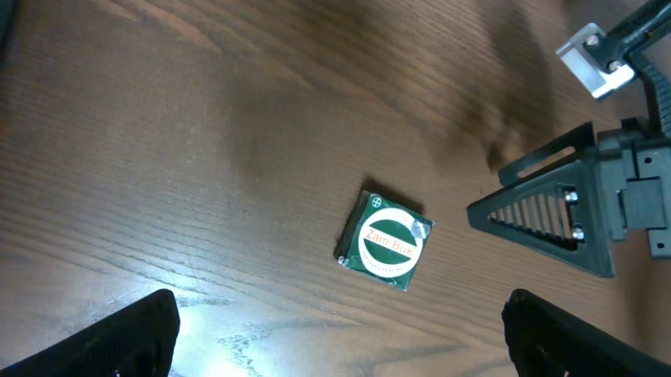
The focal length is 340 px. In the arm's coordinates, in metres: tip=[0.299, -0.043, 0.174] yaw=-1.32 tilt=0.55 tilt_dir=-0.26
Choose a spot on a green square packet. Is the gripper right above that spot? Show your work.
Green square packet: pixel (388, 230)
Where the gripper would land: (269, 235)
Error right in the picture ~ 0.090 m
Error up in the picture ~ 0.005 m
Picture right, in the arm's axes = (cos(yaw), sin(yaw)) = (cos(-1.32), sin(-1.32)) = (0.248, -0.969)
Picture up, in the arm's axes = (-sin(yaw), cos(yaw)) = (0.969, 0.248)
Move = error right * picture right + error up * picture up = 0.090 * (0.248, -0.969) + 0.005 * (0.969, 0.248) = (0.027, -0.086) m
Goal = tip + move = (0.299, -0.043) + (0.027, -0.086) = (0.326, -0.129) m
Distance to move = sqrt(0.027**2 + (-0.086)**2) = 0.090 m
Lined up (within 0.02 m)? 0.090 >= 0.02, so no
